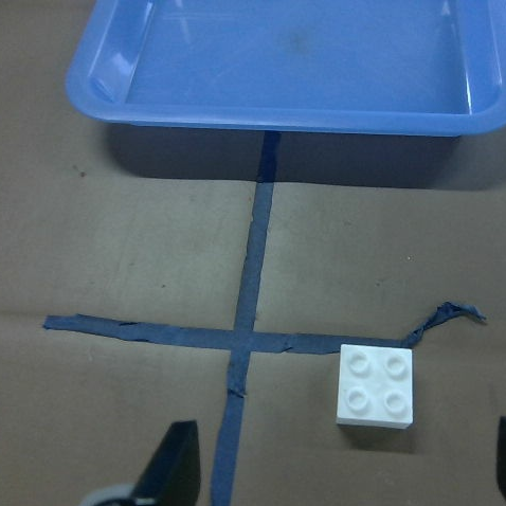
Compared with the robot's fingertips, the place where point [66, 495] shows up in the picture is lower.
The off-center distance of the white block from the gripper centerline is 17 millimetres right.
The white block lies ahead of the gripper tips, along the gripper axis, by 54 millimetres.
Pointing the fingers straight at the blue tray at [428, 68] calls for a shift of 66 millimetres right and 161 millimetres up.
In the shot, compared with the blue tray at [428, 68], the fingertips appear lower.
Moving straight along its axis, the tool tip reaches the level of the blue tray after 183 millimetres.
